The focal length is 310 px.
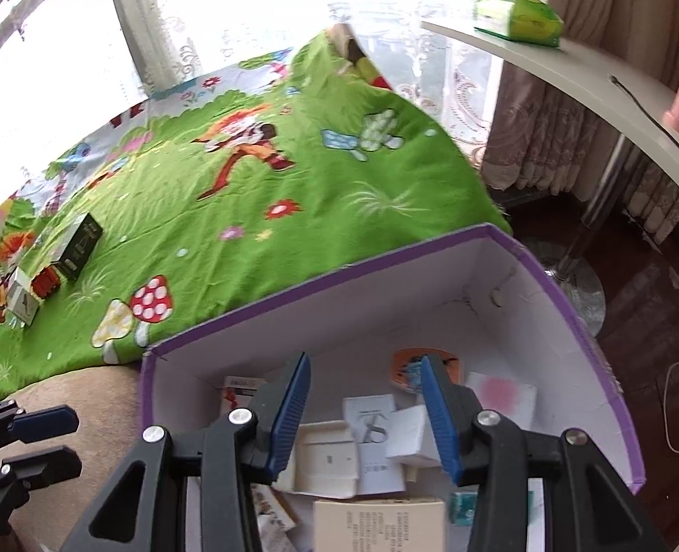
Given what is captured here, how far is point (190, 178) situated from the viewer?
1.164ft

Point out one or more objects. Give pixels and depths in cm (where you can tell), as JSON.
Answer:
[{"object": "red toy car", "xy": [46, 282]}, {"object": "curved white shelf", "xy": [585, 78], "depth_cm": 22.6}, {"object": "silvery white box", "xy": [414, 437], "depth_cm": 18.8}, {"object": "green tissue pack", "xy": [516, 17]}, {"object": "black box", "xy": [78, 246]}, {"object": "purple box", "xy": [602, 400], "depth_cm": 13.9}]

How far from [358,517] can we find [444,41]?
795mm

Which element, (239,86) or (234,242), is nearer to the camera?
(234,242)

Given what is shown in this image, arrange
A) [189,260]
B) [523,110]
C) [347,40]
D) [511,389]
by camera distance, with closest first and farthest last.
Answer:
[511,389] < [189,260] < [347,40] < [523,110]

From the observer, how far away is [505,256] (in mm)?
221

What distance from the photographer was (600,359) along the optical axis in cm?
14.3

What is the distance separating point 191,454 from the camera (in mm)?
65

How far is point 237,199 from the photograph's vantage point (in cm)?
30.3

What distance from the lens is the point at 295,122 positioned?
388mm

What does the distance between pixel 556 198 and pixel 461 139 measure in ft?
1.60

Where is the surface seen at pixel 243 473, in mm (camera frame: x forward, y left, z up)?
(64, 26, -50)

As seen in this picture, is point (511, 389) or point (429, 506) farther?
point (511, 389)

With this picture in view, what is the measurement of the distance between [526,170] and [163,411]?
1126 millimetres

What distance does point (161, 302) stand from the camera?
23.9 centimetres

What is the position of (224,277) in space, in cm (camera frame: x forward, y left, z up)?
(24.0, 9.5, -0.1)

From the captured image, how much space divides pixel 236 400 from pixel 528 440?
0.788 feet

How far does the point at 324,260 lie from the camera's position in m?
0.23
